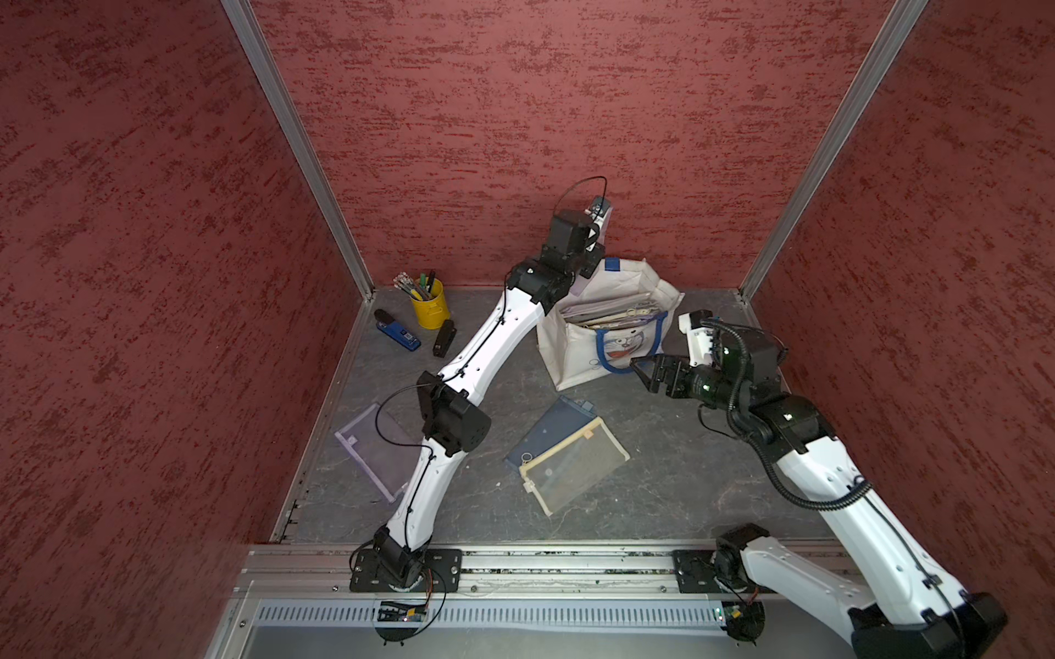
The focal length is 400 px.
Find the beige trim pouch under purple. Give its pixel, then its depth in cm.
(560, 478), 88.8 cm
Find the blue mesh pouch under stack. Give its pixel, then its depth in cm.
(565, 415), 96.1 cm
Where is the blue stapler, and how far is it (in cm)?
(385, 322), 109.1 cm
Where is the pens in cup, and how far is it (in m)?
(420, 289), 1.048 m
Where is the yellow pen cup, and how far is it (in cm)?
(432, 313), 107.5 cm
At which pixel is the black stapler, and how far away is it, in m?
(448, 330), 1.102 m
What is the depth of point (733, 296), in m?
1.22
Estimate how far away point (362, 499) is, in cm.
83.6
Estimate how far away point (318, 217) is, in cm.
101.5
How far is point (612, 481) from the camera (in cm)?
86.8
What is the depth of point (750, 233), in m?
1.11
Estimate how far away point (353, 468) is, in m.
0.88
